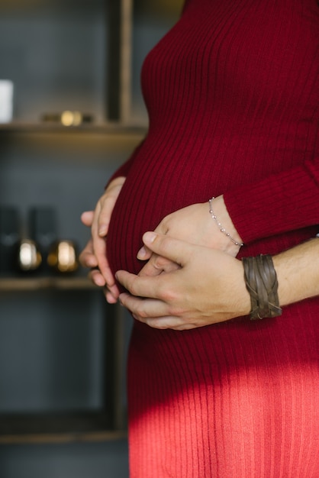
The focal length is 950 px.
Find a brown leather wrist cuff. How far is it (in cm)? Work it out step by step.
Position in the image: (262, 286)
Opposite edges: (256, 256), (266, 316)
Apparent span = √((266 - 256)² + (316 - 256)²) = 61 px
Physical span ≈ 6.4 cm
Depth = focal length · physical span / apparent span = 950 · 6.4 / 61 = 99.7 cm
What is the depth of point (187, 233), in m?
1.028
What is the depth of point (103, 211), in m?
1.232
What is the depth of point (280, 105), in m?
1.059
